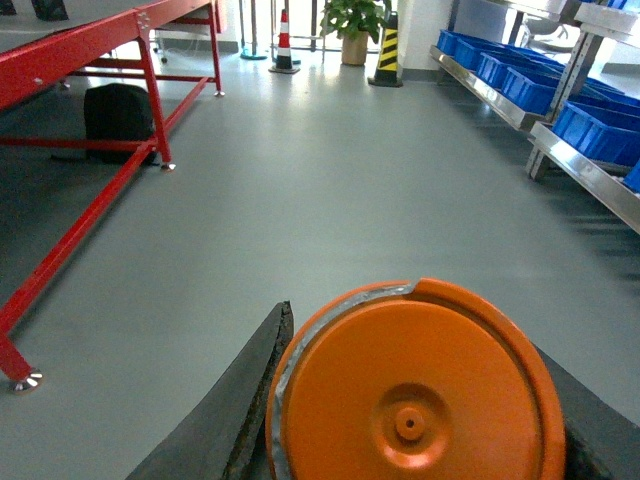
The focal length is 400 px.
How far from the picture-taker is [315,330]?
0.065 meters

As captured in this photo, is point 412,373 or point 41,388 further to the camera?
point 41,388

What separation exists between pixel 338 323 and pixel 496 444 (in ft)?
0.100

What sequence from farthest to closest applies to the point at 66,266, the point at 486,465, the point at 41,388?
the point at 66,266
the point at 41,388
the point at 486,465

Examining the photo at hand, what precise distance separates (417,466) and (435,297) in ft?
0.086

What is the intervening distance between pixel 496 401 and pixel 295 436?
3.2 cm

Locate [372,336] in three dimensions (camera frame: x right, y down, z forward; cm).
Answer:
(0.8, 1.4, 6.5)

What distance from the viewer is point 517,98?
2.397 m

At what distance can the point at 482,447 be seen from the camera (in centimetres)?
6.1

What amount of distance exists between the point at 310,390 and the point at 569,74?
2.577 meters

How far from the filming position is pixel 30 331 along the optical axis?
4.371 feet

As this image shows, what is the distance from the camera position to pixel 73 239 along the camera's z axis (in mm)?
1501

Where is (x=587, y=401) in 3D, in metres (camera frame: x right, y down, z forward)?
(0.046, 0.027, 0.069)

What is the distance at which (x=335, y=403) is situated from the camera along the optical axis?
64 millimetres

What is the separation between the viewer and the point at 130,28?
1.716 m

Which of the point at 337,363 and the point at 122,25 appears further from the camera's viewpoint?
the point at 122,25

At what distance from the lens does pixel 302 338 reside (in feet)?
0.220

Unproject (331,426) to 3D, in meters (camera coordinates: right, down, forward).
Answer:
(0.001, 0.028, 0.064)

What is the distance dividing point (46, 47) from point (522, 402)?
60.75 inches

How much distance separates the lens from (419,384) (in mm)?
64

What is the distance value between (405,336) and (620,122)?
262.3cm

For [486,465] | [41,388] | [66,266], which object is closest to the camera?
[486,465]

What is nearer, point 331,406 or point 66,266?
point 331,406
